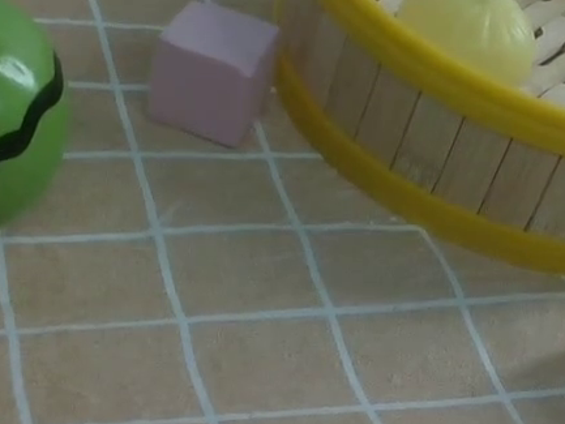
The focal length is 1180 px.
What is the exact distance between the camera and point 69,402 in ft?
1.08

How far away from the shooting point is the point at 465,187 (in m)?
0.41

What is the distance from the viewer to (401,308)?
38.7 cm

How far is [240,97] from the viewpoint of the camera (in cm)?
41.2

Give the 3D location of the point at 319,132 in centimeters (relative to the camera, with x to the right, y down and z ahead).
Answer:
(1.3, -2.9, 43.5)

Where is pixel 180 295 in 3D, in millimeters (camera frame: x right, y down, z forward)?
(-30, 25, 367)

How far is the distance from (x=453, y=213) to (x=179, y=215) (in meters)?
0.09

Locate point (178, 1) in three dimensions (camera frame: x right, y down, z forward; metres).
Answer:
(-0.043, -0.086, 0.488)

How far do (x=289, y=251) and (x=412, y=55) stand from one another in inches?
3.03

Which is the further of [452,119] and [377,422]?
[452,119]

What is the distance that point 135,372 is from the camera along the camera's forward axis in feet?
1.12

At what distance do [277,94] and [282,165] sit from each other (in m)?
0.04

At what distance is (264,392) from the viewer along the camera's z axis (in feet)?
1.14

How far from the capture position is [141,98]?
43.5cm

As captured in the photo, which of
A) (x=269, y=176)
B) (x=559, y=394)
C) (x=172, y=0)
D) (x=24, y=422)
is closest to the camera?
(x=24, y=422)

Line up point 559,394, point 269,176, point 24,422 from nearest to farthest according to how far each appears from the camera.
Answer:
point 24,422, point 559,394, point 269,176

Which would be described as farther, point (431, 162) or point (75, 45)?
point (75, 45)

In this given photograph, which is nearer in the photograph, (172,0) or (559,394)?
(559,394)

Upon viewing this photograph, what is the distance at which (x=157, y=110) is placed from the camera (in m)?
0.42

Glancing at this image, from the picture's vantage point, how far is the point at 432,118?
395 mm

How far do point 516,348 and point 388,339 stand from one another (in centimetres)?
4.5

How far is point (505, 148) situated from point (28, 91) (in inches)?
6.08

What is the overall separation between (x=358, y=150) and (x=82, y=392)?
0.14m
